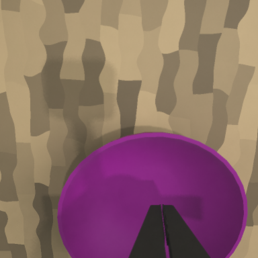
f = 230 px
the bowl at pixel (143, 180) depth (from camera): 21 cm
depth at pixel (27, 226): 24 cm
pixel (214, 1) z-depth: 17 cm
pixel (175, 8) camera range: 18 cm
